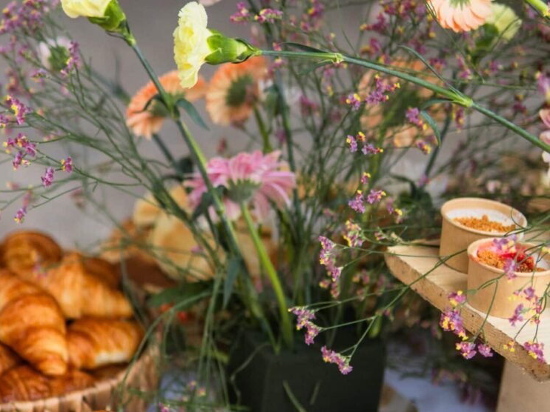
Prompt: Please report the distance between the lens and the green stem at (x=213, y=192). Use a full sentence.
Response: The green stem at (x=213, y=192) lies at roughly 101.8 centimetres from the camera.

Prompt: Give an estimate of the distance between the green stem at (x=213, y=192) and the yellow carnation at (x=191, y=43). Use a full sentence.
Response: Going straight from the green stem at (x=213, y=192) to the yellow carnation at (x=191, y=43) covers 19.7 centimetres.

